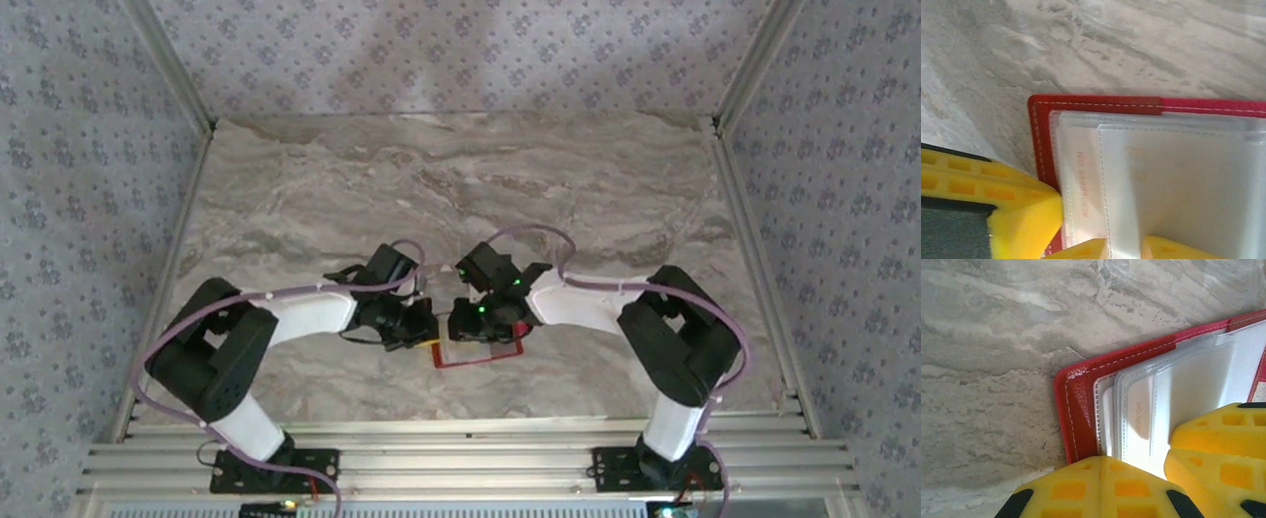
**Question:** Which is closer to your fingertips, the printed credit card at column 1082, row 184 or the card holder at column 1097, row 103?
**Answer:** the printed credit card

